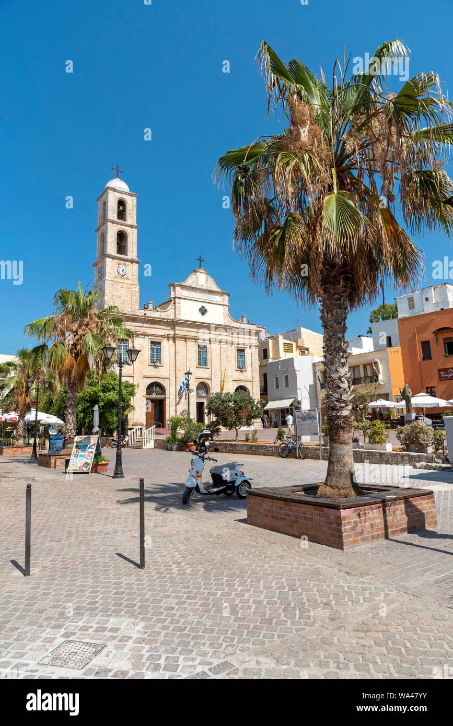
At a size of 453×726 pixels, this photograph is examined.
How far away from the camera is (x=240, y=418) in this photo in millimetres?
28062

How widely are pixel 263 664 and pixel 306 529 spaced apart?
3234 mm

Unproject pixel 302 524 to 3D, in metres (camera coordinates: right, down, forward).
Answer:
(1.11, 2.34, 6.23)

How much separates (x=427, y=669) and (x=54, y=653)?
8.91ft

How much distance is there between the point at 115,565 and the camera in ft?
17.8

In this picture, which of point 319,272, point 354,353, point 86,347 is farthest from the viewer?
point 354,353

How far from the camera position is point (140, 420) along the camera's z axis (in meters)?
40.6

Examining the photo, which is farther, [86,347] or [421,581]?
[86,347]

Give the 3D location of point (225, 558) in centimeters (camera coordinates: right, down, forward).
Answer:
(-1, 254, 559)

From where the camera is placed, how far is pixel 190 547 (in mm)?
6141

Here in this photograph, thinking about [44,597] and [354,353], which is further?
[354,353]

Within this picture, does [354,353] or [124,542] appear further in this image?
[354,353]

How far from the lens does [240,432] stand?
37312 millimetres

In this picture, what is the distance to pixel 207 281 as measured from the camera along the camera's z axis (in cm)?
4769

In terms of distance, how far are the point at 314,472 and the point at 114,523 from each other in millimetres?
7692

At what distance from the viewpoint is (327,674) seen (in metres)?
2.94

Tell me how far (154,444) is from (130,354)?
15397 millimetres

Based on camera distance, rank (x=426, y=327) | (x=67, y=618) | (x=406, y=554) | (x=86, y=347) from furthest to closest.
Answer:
(x=426, y=327)
(x=86, y=347)
(x=406, y=554)
(x=67, y=618)

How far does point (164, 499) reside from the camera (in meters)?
10.1

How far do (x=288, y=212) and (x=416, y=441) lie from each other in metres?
11.6

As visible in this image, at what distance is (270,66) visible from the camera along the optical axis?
6832mm

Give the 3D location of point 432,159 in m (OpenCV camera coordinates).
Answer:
(3.04, -3.00, 6.33)

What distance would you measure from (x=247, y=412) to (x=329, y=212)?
22.6m
